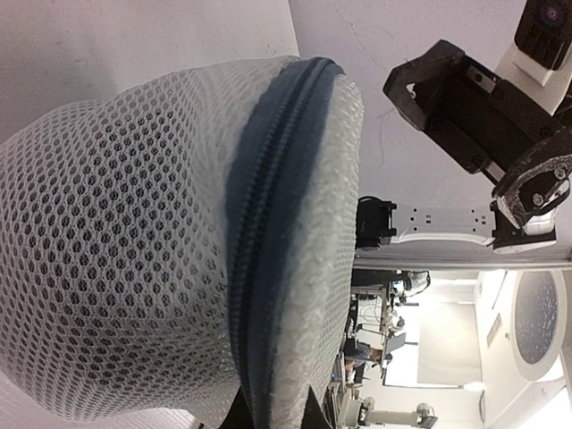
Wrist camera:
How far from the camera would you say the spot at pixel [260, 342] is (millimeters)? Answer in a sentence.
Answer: The spot at pixel [260, 342] has a depth from the camera of 63 millimeters.
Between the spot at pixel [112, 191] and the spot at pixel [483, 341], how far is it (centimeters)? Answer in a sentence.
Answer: The vector from the spot at pixel [483, 341] to the spot at pixel [112, 191] has a length of 545.8 centimeters.
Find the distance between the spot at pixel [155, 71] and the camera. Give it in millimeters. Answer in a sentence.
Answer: In this image, the depth of the spot at pixel [155, 71] is roughly 211 millimeters.
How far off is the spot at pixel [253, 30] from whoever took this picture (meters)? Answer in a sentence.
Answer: Looking through the camera, the spot at pixel [253, 30] is about 0.362 meters away.
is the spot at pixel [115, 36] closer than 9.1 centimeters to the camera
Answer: No
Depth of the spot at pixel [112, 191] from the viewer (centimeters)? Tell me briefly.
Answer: The spot at pixel [112, 191] sits 7.6 centimeters from the camera.
